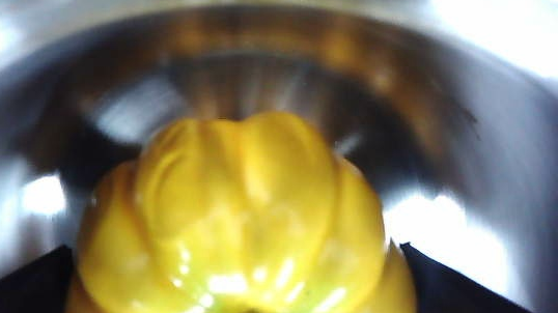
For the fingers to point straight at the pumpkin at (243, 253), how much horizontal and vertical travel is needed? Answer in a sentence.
The end effector points straight at the pumpkin at (243, 253) after shifting 0.0 cm right and 2.5 cm up.
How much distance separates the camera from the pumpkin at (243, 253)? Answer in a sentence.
Along the camera's viewing axis, the pumpkin at (243, 253) is 8.2 cm out.
